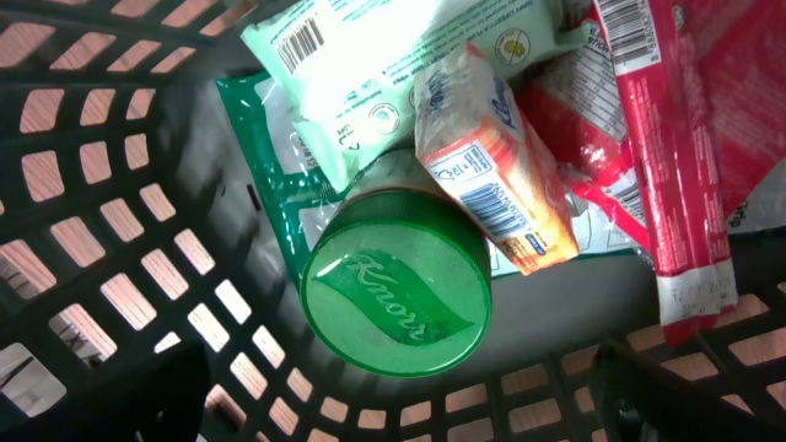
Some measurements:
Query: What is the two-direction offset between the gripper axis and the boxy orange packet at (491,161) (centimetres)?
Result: right 2.8, up 3.7
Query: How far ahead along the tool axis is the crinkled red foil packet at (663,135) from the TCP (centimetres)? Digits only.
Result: 7.5
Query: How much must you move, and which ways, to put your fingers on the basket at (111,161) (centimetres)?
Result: left 13.2, up 1.6, forward 10.6
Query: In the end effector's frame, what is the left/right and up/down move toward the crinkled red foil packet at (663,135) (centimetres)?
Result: right 9.9, up 3.6
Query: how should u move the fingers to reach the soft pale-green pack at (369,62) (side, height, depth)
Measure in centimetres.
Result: left 1.0, up 5.9, forward 10.1
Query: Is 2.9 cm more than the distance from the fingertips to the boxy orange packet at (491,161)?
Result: Nope.
